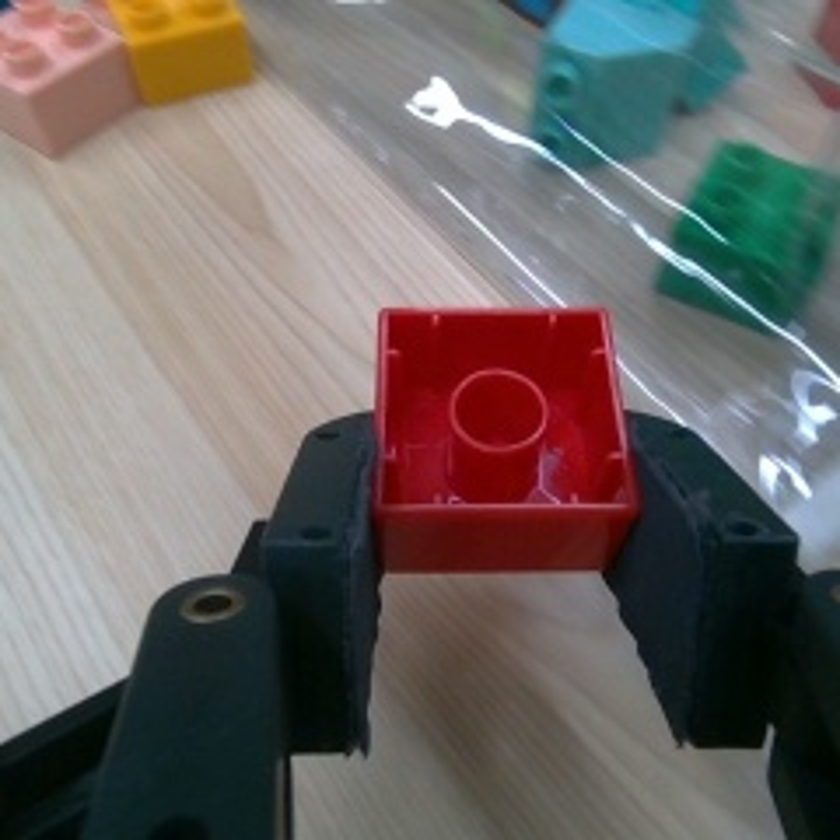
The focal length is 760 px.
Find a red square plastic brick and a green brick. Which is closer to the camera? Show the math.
Red square plastic brick: at (502, 481), depth ≈ 9.3 cm
Green brick: at (761, 218), depth ≈ 15.9 cm
Depths: 9.3 < 15.9
Closer to the camera: red square plastic brick
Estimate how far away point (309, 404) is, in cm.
15.6
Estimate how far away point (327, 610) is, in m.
0.070
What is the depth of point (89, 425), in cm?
15.3
